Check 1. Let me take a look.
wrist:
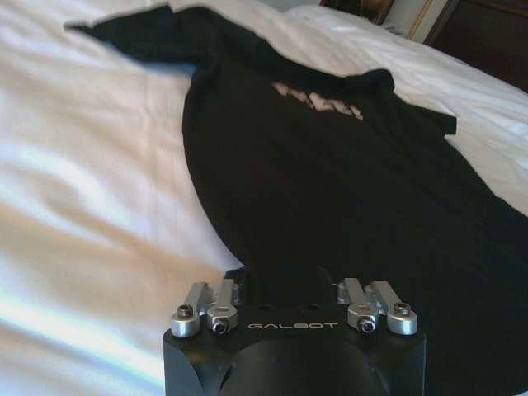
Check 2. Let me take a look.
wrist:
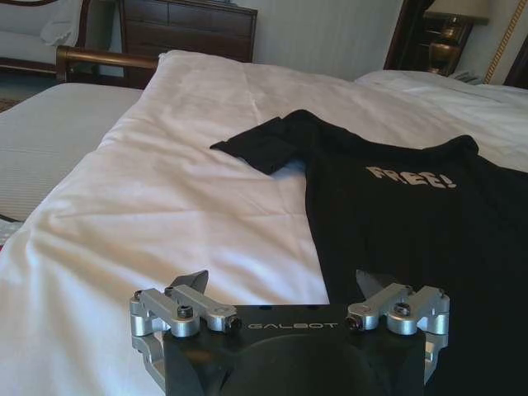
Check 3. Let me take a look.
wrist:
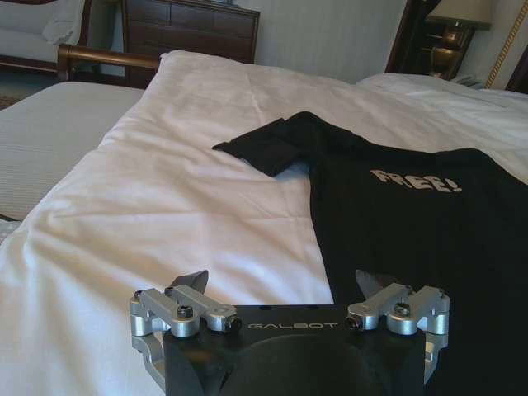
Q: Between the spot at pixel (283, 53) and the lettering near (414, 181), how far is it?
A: 3.253 metres
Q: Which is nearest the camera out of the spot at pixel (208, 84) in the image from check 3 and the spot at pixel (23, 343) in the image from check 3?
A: The spot at pixel (23, 343) in the image from check 3
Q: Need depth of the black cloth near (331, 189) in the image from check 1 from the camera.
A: 0.321 metres
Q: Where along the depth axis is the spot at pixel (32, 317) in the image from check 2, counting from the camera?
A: 0.245 metres
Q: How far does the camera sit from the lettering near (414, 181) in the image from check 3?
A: 0.584 metres
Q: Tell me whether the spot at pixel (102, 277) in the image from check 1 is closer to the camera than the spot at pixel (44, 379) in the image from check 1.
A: No
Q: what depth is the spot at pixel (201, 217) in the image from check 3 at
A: 0.374 metres
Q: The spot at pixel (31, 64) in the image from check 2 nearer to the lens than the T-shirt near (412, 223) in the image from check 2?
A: No
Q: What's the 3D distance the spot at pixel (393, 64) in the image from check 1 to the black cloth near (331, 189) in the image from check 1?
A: 0.930 metres
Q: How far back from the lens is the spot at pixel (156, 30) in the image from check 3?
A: 2.762 metres
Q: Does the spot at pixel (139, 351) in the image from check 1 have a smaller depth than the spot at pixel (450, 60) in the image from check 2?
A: Yes
